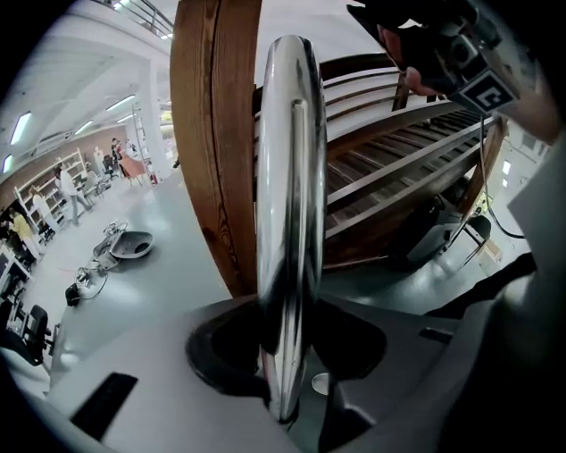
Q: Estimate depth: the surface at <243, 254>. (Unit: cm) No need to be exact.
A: Its depth is about 45 centimeters.
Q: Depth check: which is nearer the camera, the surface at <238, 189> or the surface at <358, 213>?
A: Looks like the surface at <238, 189>.
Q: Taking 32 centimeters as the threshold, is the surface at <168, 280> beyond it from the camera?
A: yes
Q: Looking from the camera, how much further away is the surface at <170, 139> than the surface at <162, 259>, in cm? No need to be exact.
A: It's 160 centimeters farther away.
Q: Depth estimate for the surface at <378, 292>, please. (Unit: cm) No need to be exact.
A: Depth: 85 centimeters.
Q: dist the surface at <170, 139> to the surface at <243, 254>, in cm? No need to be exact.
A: It's about 413 centimeters.
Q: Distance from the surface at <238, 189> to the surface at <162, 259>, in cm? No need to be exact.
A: About 119 centimeters.
